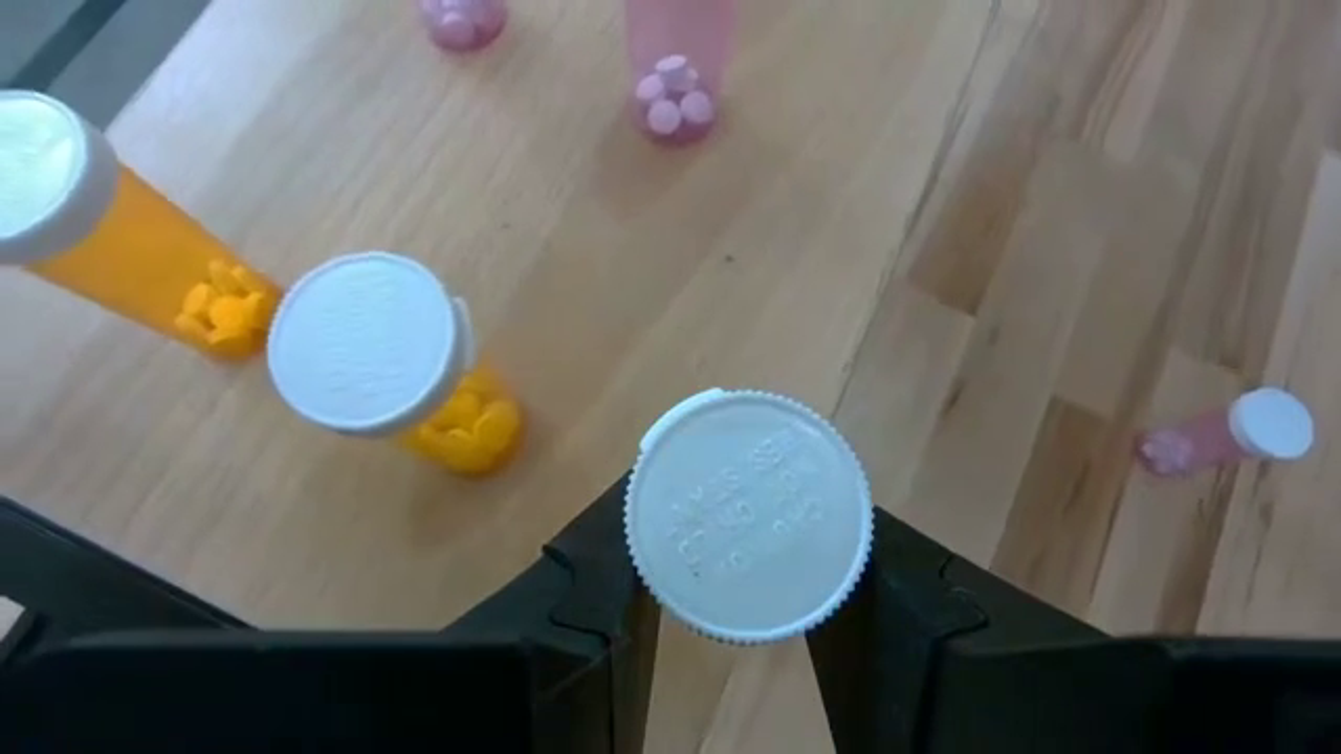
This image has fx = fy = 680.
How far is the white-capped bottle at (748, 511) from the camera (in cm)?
7.0
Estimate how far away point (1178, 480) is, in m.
0.31
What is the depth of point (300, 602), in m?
0.14
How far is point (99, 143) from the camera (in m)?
0.11
